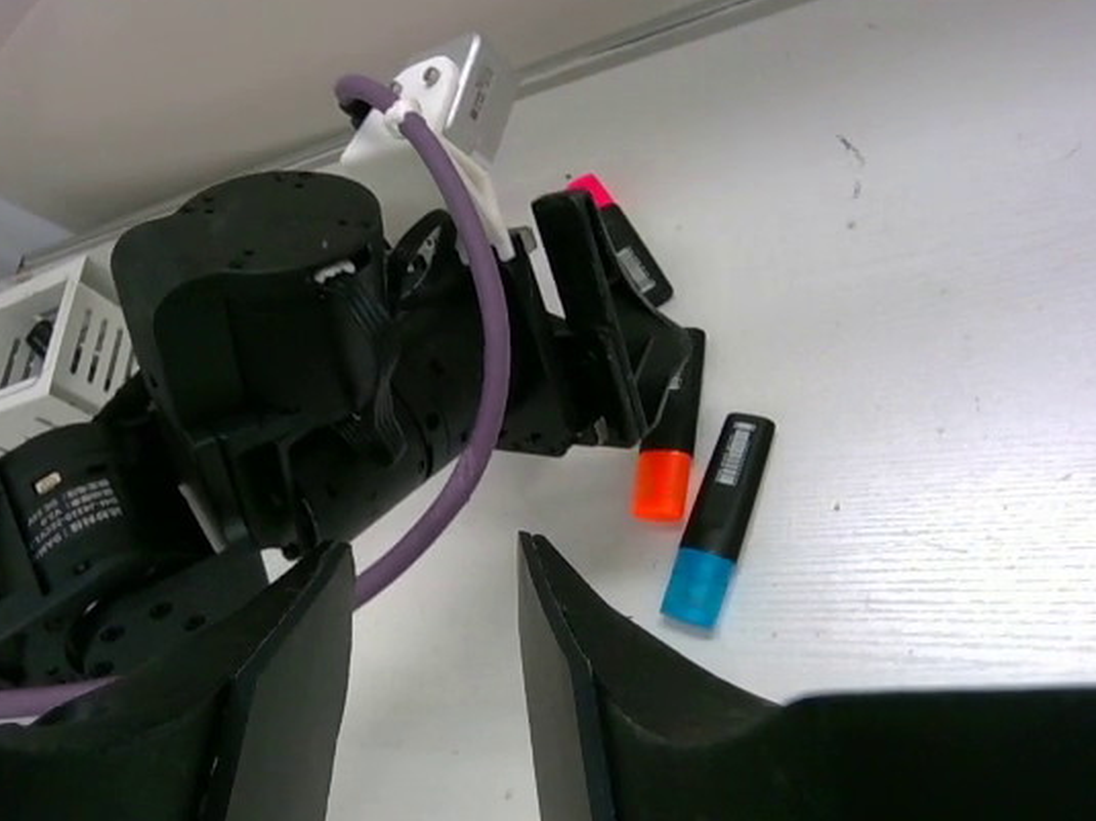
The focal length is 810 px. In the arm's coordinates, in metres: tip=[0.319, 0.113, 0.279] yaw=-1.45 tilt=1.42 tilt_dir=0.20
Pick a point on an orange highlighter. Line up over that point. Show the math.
Orange highlighter: pixel (670, 443)
Going straight down, the gripper lands at: (742, 756)
Error right in the image ≈ -0.005 m
Error up in the image ≈ 0.145 m
Image right, in the arm's axes = (cos(yaw), sin(yaw)) = (cos(-1.45), sin(-1.45)) = (0.121, -0.993)
Image up, in the arm's axes = (-sin(yaw), cos(yaw)) = (0.993, 0.121)
Move = error right × image right + error up × image up = -0.005 × (0.121, -0.993) + 0.145 × (0.993, 0.121) = (0.143, 0.023) m
Target = tip + move = (0.319, 0.113) + (0.143, 0.023) = (0.462, 0.136) m
Length of the move = √(0.143² + 0.023²) = 0.145 m
Lined up already (within 0.02 m)? 0.145 ≥ 0.02, so no
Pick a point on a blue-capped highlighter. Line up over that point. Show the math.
Blue-capped highlighter: pixel (726, 504)
Going straight down, the gripper lands at: (742, 756)
Error right in the image ≈ 0.016 m
Error up in the image ≈ 0.108 m
Image right, in the arm's axes = (cos(yaw), sin(yaw)) = (cos(-1.45), sin(-1.45)) = (0.121, -0.993)
Image up, in the arm's axes = (-sin(yaw), cos(yaw)) = (0.993, 0.121)
Move = error right × image right + error up × image up = 0.016 × (0.121, -0.993) + 0.108 × (0.993, 0.121) = (0.109, -0.003) m
Target = tip + move = (0.319, 0.113) + (0.109, -0.003) = (0.428, 0.110) m
Length of the move = √(0.109² + (-0.003)²) = 0.109 m
Lined up already (within 0.02 m)? 0.109 ≥ 0.02, so no
